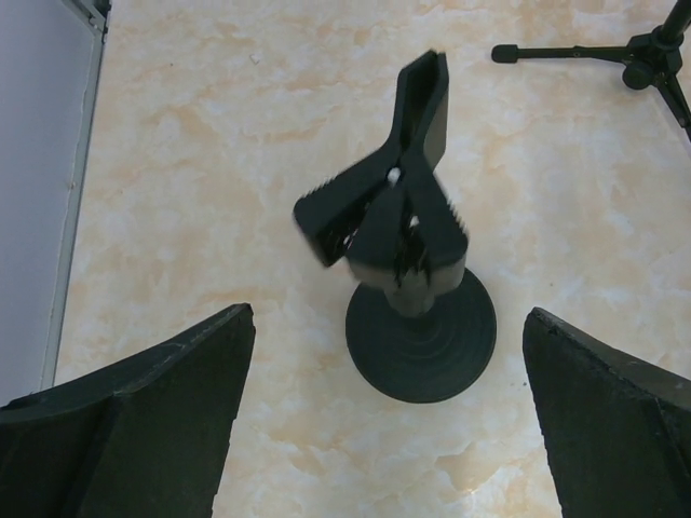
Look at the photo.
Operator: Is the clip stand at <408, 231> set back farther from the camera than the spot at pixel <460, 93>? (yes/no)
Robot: No
